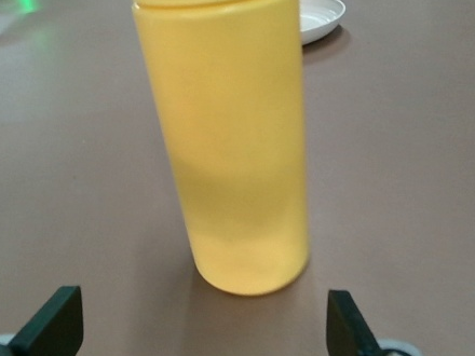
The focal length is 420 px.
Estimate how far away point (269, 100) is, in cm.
15.6
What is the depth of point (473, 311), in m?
0.186
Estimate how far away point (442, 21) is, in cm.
50.8
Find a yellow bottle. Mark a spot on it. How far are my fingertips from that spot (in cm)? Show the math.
Where the fingertips would meet: at (208, 298), depth ≈ 16.4 cm
Yellow bottle: at (222, 91), depth ≈ 14.8 cm
Ahead = object depth - fingertip depth = 14.8 - 16.4 = -1.6 cm
Right of the fingertips ≈ 0.6 cm
Down from the fingertips ≈ -7.9 cm
Distance = √(ahead² + right² + down²) = √((-1.6)² + 0.6² + (-7.9)²) = 8.1 cm
